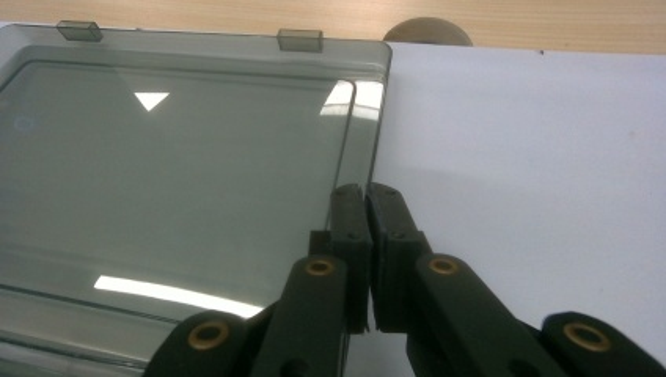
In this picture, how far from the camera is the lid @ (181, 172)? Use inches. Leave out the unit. 5.8
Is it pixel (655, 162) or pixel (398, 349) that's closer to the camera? pixel (398, 349)
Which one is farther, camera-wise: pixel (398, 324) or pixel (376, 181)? pixel (376, 181)
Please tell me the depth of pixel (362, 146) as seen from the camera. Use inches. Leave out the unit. 5.5
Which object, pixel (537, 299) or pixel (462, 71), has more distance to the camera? pixel (462, 71)
